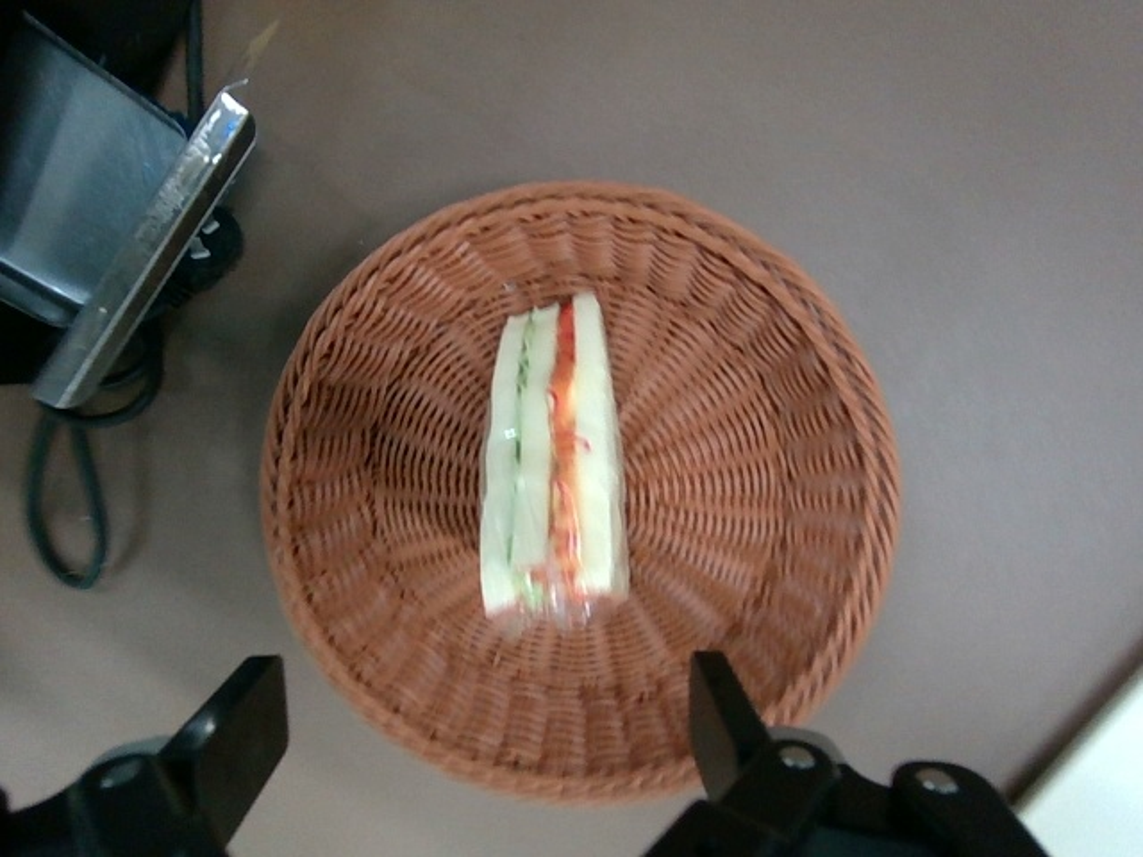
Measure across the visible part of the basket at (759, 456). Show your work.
Actual size ≈ 29.2 cm
Edges: (309, 647), (846, 332)
Apparent size = √((846 - 309)² + (647 - 332)²) = 623 px
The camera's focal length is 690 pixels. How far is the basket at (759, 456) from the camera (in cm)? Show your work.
Distance = focal length · actual size / apparent size = 690 · 29.2 / 623 = 32.3 cm
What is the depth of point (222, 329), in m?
0.376
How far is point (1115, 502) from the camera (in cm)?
35.3
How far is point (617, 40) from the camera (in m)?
0.340
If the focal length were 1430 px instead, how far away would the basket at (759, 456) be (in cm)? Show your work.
Distance = focal length · actual size / apparent size = 1430 · 29.2 / 623 = 67.0 cm
